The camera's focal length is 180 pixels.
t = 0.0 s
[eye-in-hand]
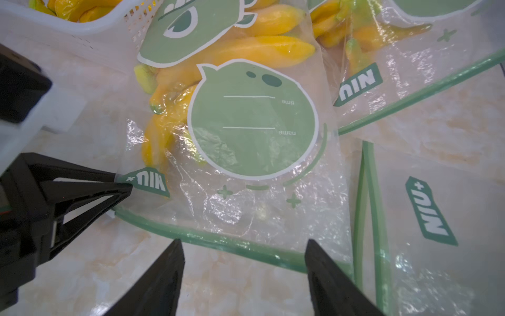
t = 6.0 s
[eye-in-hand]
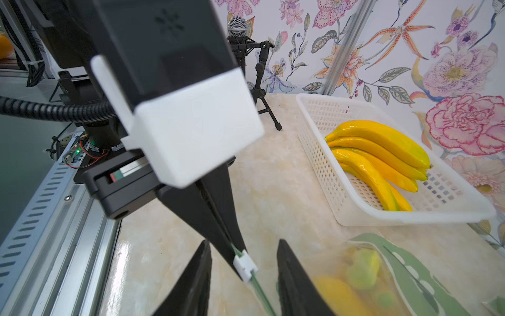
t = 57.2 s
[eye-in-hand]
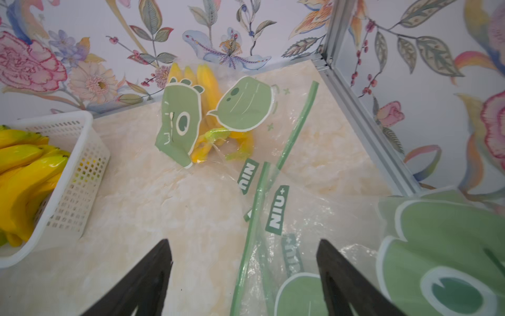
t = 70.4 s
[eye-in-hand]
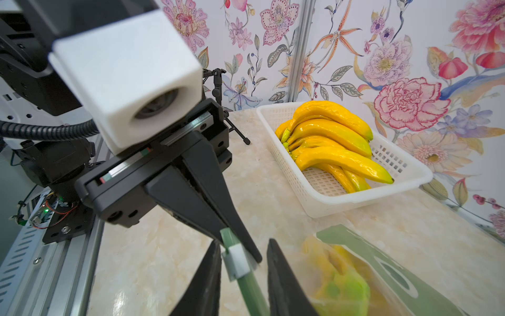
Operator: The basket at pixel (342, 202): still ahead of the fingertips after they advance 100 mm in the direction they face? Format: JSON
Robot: {"estimate": true}
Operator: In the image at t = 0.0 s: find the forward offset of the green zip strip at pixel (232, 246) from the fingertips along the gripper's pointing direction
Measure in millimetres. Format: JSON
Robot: {"estimate_mm": 69}
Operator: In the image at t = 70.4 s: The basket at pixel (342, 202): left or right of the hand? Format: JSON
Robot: {"estimate": "right"}
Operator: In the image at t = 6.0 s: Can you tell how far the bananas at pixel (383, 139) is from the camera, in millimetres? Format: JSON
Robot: {"estimate_mm": 384}
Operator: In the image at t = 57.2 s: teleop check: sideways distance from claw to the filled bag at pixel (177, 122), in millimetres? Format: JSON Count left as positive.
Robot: {"left_mm": 141}
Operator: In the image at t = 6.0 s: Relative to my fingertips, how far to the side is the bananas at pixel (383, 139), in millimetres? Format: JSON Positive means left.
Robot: {"left_mm": -295}
